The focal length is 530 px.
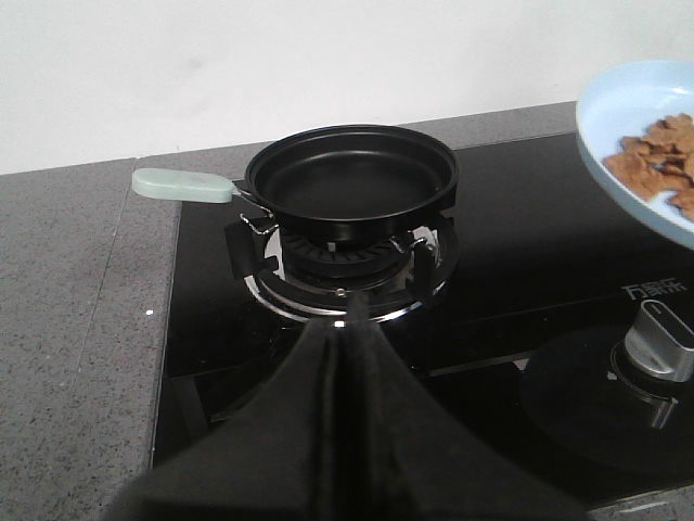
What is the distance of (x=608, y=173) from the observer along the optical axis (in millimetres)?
301

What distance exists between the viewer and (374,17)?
619mm

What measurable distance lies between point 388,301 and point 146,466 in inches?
7.42

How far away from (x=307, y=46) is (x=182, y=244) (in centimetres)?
28.3

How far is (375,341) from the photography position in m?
0.103

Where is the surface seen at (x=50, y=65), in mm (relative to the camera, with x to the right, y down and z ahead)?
(-320, -184, 577)

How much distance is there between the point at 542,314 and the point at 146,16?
49.3 centimetres

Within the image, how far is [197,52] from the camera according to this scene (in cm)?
60.1

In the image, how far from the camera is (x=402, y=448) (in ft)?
0.222

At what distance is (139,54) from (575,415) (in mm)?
547

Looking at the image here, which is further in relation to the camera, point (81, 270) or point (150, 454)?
point (81, 270)

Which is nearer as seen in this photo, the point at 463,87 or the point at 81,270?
the point at 81,270

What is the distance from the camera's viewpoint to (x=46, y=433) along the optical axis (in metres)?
0.332

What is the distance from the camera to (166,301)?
0.428 meters

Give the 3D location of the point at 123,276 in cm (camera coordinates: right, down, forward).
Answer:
(-19.3, 3.4, 45.9)

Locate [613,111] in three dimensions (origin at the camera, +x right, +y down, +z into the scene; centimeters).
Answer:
(18.3, -8.7, 37.1)

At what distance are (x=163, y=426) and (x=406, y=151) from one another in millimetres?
284

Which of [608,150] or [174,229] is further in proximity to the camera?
[174,229]

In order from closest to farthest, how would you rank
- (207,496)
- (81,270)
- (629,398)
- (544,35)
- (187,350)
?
(207,496)
(629,398)
(187,350)
(81,270)
(544,35)

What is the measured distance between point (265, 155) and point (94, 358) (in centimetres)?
19.8

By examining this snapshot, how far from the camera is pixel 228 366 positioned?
364mm

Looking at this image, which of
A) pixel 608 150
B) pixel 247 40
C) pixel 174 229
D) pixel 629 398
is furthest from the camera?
pixel 247 40

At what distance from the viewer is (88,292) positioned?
0.443 meters
